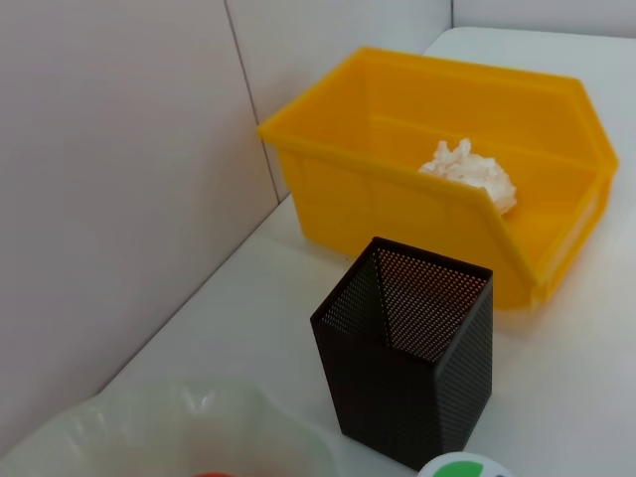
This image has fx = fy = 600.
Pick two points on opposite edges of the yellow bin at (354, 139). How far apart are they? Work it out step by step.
True size ≈ 24.4 cm
Edge pixels: (288, 105), (600, 215)
Size in pixels = √((600 - 288)² + (215 - 105)²) = 331 px
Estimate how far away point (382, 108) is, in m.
0.531
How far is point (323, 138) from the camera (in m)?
0.500
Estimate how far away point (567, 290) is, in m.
0.437
